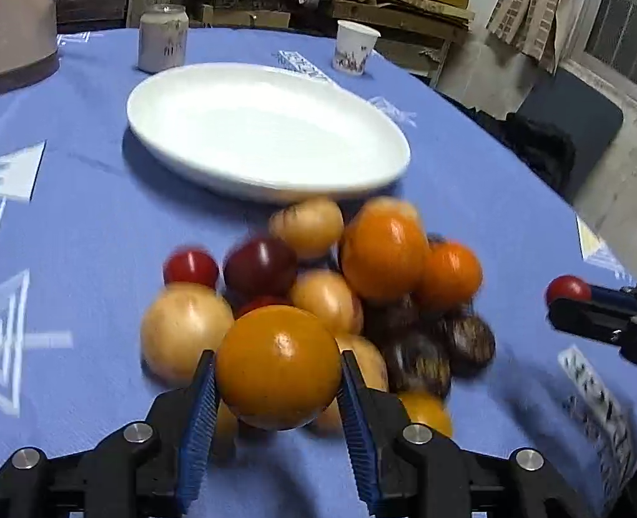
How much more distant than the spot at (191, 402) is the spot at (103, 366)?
Estimated 7.2 centimeters.
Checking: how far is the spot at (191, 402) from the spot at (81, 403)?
approx 9.8 centimeters
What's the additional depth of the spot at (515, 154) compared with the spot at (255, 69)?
By about 72.9 centimeters.
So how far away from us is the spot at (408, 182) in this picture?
Around 36.3 centimeters.
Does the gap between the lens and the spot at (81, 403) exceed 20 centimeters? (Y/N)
N.
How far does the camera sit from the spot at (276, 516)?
I'd estimate 13.3 centimeters.
